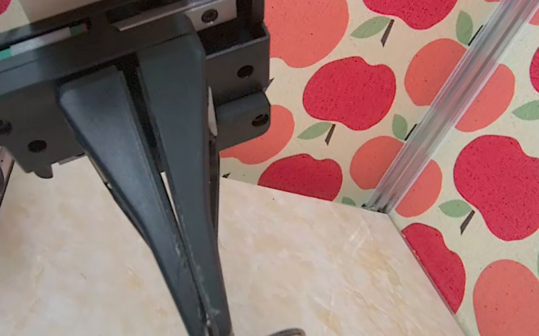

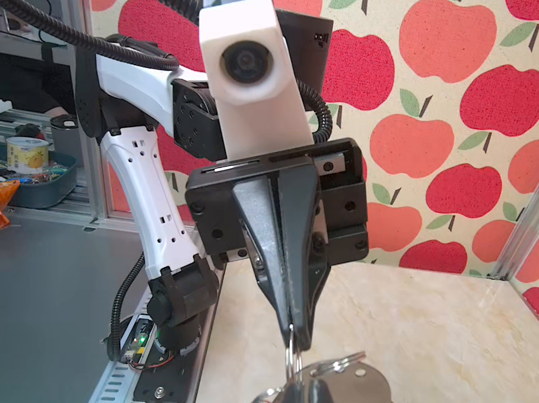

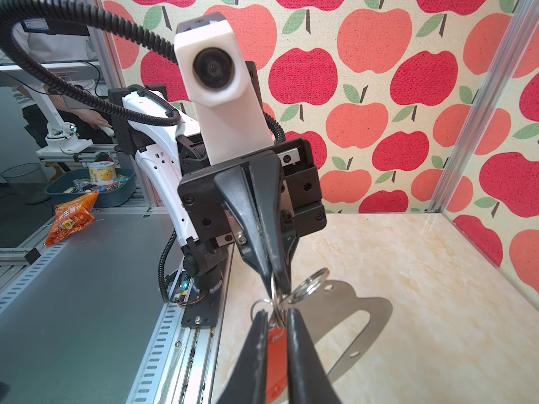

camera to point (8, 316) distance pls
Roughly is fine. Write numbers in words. fifty centimetres
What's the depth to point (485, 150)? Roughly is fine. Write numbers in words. sixty-four centimetres
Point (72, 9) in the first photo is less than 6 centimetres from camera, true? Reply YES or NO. NO
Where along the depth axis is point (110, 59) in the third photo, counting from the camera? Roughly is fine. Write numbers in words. fifty-seven centimetres
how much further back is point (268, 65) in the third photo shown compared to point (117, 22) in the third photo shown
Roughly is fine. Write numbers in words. forty-seven centimetres
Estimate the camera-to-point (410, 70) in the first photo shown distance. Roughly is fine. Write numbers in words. eighty-six centimetres
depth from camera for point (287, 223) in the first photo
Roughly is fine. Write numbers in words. seventy-eight centimetres
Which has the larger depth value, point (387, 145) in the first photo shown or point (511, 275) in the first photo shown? point (387, 145) in the first photo shown
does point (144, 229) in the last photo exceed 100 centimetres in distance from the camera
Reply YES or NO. NO
